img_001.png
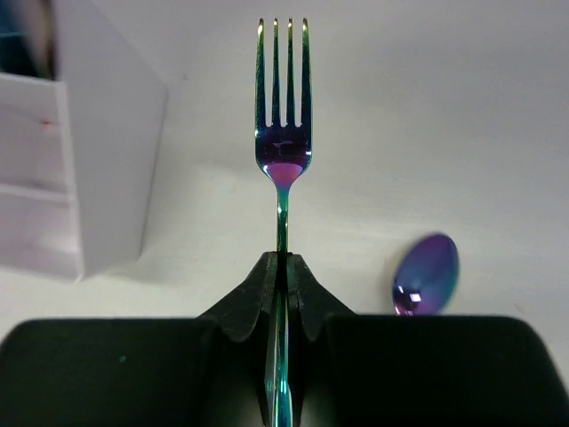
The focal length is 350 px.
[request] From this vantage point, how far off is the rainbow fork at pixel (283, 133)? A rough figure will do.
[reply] 5in
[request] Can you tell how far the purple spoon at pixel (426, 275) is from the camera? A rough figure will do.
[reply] 9in
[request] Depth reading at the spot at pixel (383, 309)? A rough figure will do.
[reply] 10in
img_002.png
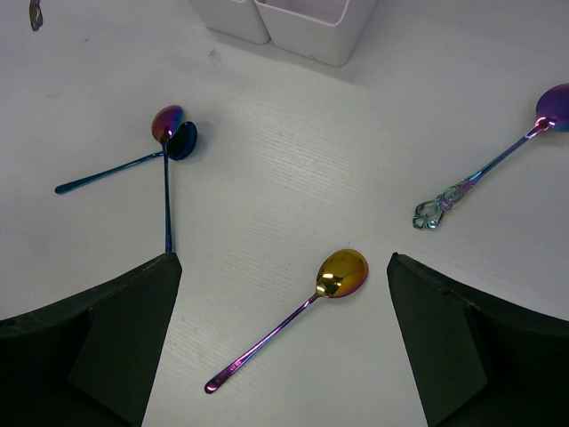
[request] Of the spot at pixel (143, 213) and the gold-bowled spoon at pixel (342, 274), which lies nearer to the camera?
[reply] the gold-bowled spoon at pixel (342, 274)
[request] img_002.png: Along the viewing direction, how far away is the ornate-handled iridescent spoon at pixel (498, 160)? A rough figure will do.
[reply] 12in
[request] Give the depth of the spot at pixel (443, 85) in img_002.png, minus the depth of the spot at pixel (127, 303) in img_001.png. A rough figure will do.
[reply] 3in
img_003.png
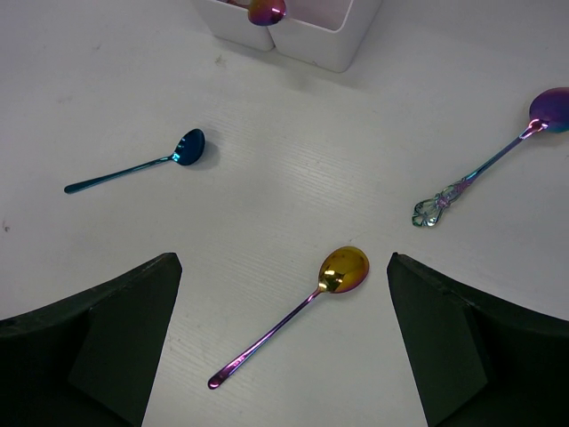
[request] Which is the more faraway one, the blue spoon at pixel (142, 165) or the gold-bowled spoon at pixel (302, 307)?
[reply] the blue spoon
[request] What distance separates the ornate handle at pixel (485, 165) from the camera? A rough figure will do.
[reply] 13in
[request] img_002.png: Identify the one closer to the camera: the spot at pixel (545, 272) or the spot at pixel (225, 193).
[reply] the spot at pixel (545, 272)
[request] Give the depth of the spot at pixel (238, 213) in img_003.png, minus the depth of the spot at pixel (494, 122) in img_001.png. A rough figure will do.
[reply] 5in
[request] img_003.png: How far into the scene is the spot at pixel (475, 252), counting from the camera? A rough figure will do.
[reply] 13in
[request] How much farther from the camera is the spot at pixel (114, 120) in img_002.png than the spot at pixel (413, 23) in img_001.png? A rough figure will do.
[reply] 7in
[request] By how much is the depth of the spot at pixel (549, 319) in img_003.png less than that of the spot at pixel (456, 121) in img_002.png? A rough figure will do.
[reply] 10in
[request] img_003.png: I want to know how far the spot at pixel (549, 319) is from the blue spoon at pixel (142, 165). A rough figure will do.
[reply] 17in
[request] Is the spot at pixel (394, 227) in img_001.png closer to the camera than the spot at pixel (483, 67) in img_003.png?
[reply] yep
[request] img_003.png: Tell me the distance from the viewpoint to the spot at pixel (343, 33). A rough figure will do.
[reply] 13in
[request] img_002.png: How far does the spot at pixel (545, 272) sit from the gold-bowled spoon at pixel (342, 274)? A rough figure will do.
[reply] 7in
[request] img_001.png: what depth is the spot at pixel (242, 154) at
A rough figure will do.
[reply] 10in
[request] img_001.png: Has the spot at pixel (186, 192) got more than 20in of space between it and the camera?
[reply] nope
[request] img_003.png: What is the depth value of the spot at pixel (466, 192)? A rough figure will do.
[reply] 13in
